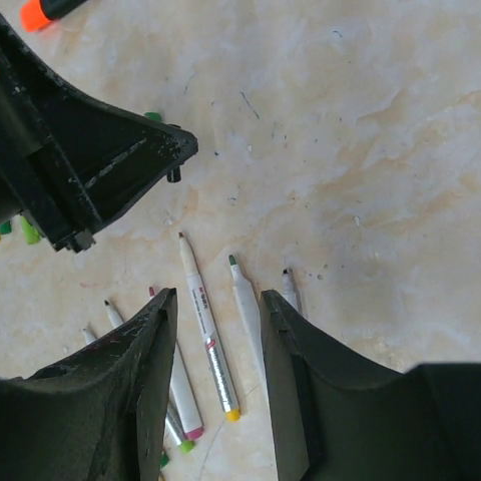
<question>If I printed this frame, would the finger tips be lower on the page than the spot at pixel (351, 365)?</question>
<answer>no</answer>
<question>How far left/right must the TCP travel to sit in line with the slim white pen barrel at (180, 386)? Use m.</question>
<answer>left 0.032m</answer>
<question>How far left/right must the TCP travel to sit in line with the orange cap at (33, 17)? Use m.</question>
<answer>left 0.177m</answer>
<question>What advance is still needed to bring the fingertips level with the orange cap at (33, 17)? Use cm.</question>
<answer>31.1cm</answer>
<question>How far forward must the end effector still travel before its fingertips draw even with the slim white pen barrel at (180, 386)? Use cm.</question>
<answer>2.2cm</answer>
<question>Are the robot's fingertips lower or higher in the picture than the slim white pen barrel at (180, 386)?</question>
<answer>higher</answer>
